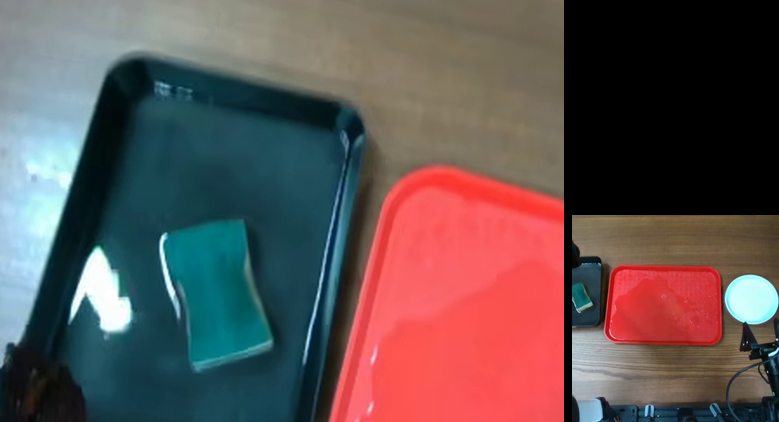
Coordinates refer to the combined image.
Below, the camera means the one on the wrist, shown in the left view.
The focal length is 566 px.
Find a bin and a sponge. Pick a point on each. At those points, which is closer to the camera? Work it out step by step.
Bin: at (136, 176), depth ≈ 41.0 cm
Sponge: at (217, 294), depth ≈ 37.0 cm
Comparison: 37.0 < 41.0
Closer: sponge
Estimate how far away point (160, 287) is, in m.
0.396
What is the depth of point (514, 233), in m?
0.445
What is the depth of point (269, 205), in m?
0.420
